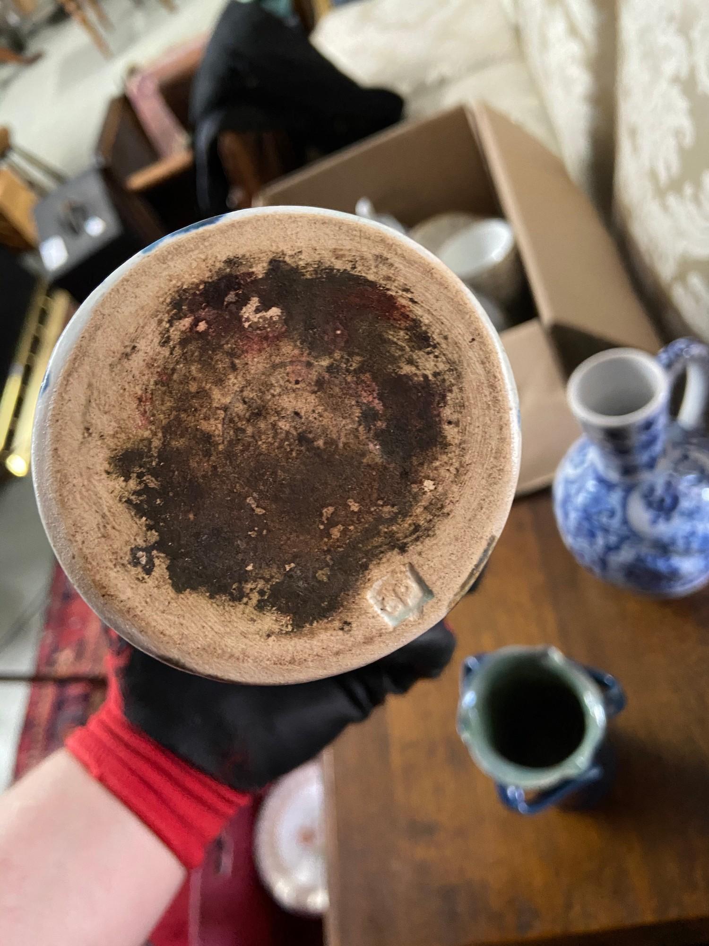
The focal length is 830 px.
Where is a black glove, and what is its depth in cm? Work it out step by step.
Location: (265, 713)
Endpoints: (135, 724), (447, 662)
Span in the image = √((447 - 135)² + (724 - 662)²) = 318 px
True span ≈ 11.6 cm
Depth = focal length · true span / span in the image = 830 · 11.6 / 318 = 30.3 cm
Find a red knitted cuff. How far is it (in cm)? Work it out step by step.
Location: (154, 783)
Endpoints: (86, 724), (216, 834)
Span in the image = √((216 - 86)² + (834 - 724)²) = 170 px
True span ≈ 6.1 cm
Depth = focal length · true span / span in the image = 830 · 6.1 / 170 = 29.8 cm
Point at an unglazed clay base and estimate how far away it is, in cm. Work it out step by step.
Location: (275, 445)
Endpoints: (59, 559), (490, 332)
Span in the image = √((490 - 59)² + (559 - 332)²) = 487 px
True span ≈ 12.7 cm
Depth = focal length · true span / span in the image = 830 · 12.7 / 487 = 21.6 cm
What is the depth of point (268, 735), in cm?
30.3
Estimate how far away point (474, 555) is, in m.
0.215
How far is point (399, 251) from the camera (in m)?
0.219
